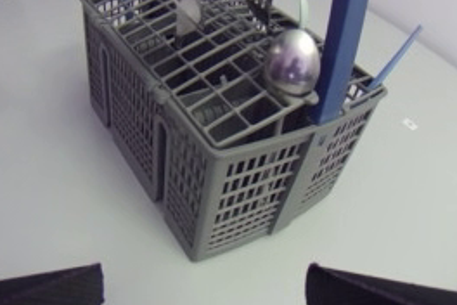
width of the spoon in cm? Answer: 2.9
How much distance separates the camera from the spoon in cm? Answer: 18.5
